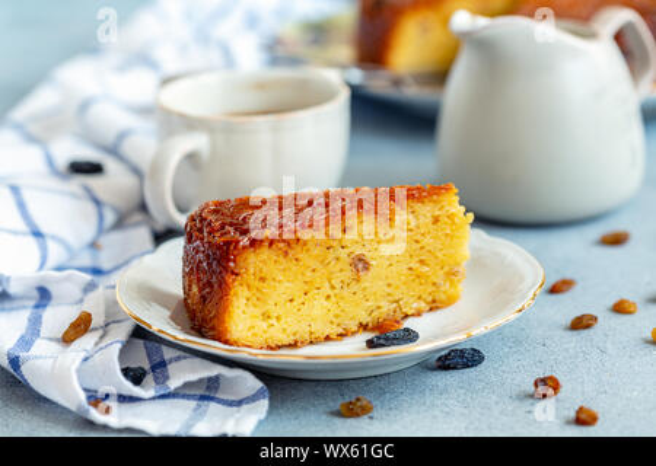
Can you tell how far the cup handle at [166, 175] is from the camera? (Unit: centimetres)
Around 62.0 cm.
What is the real-world size of the cup handle at [166, 175] at its longest? (Unit: centimetres)
I'd guess 4.4 cm.
Measure the white coffee cup at [245, 136] for me, longest side. (Unit: centimetres)
It's 10.4 cm long.
